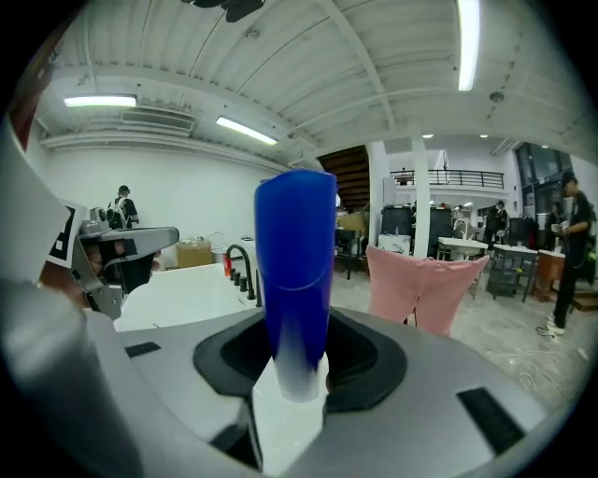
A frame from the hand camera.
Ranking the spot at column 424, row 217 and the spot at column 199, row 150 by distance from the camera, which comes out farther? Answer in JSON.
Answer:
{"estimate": "spot at column 199, row 150"}
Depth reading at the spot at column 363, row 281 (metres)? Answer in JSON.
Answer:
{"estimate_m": 2.25}
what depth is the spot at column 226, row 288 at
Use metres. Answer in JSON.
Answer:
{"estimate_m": 0.96}
